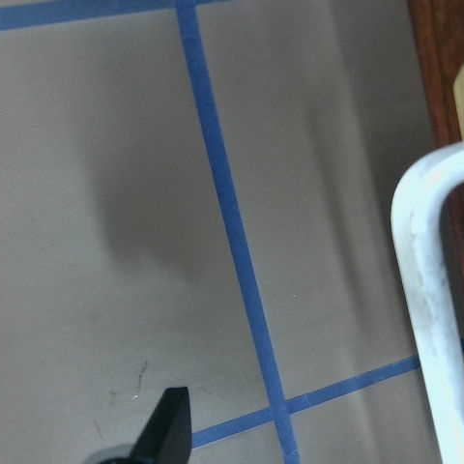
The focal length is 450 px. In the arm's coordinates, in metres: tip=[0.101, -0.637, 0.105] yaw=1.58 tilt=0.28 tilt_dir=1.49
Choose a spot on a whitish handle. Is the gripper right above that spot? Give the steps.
Whitish handle: at (432, 289)
Going straight down, the gripper lands at: (259, 306)
Error right in the image ≈ 0.024 m
Error up in the image ≈ 0.044 m
Image right, in the arm's axes = (cos(yaw), sin(yaw)) = (cos(1.58), sin(1.58)) = (-0.009, 1.000)
Image up, in the arm's axes = (-sin(yaw), cos(yaw)) = (-1.000, -0.009)
Move = error right * image right + error up * image up = 0.024 * (-0.009, 1.000) + 0.044 * (-1.000, -0.009) = (-0.044, 0.024) m
New position = tip + move = (0.101, -0.637) + (-0.044, 0.024) = (0.057, -0.613) m
Distance to move = sqrt((-0.044)^2 + 0.024^2) = 0.050 m
Lined up (within 0.02 m)? 0.050 >= 0.02, so no
